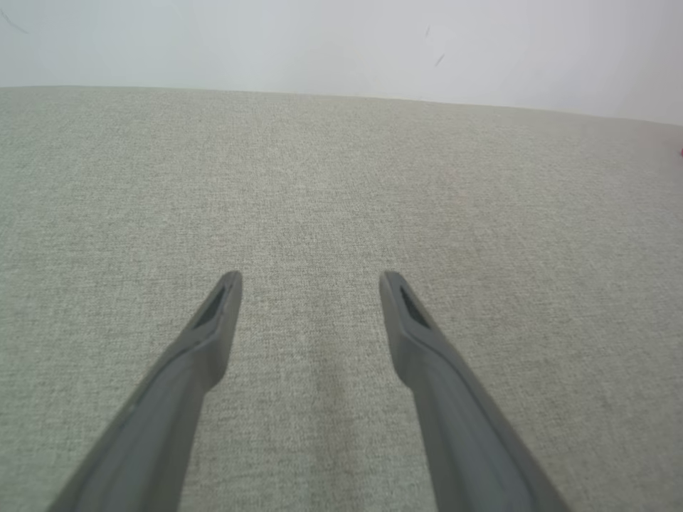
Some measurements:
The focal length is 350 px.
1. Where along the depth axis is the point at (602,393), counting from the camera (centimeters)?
16.0 centimeters
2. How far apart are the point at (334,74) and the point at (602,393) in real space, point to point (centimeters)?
47.7 centimeters
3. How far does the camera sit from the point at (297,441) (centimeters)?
12.3 centimeters
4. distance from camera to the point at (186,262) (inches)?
6.2 inches
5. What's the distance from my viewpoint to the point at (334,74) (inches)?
19.4 inches
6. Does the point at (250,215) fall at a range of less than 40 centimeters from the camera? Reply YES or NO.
YES
